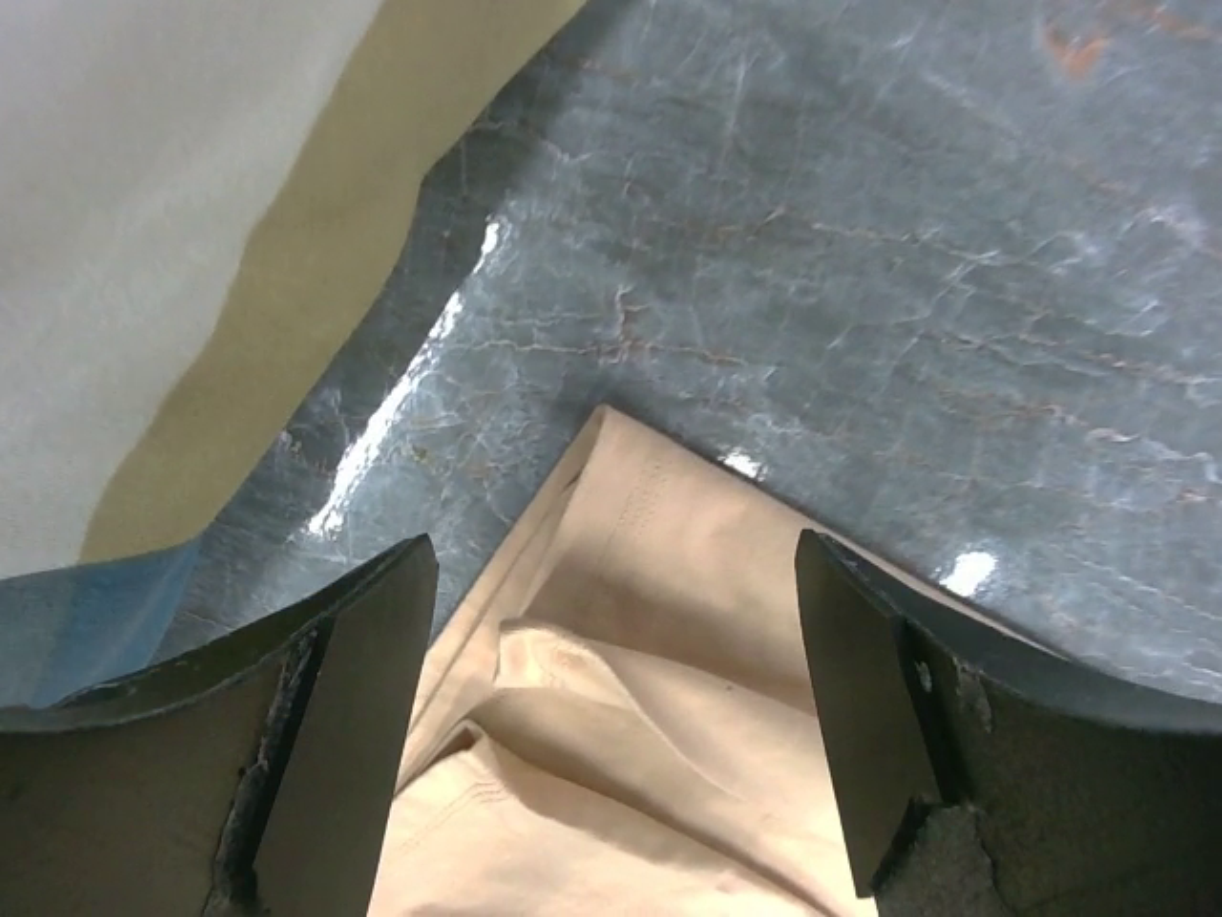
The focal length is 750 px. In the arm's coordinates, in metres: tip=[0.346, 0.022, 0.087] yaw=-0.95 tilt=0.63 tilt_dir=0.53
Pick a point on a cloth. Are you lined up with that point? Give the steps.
Cloth: at (613, 755)
Spot straight below the gripper: (600, 475)
Offset right in the picture ≈ 0.004 m
Offset up in the picture ≈ -0.104 m
Picture right, in the arm's axes = (cos(yaw), sin(yaw)) = (cos(-0.95), sin(-0.95)) = (0.582, -0.813)
Picture up, in the arm's axes = (-sin(yaw), cos(yaw)) = (0.813, 0.582)
Move = offset right * picture right + offset up * picture up = 0.004 * (0.582, -0.813) + (-0.104) * (0.813, 0.582) = (-0.082, -0.064) m
Goal = tip + move = (0.346, 0.022) + (-0.082, -0.064) = (0.264, -0.042) m
Distance to move = sqrt((-0.082)^2 + (-0.064)^2) = 0.104 m
Lined up (within 0.02 m)? 0.104 >= 0.02, so no
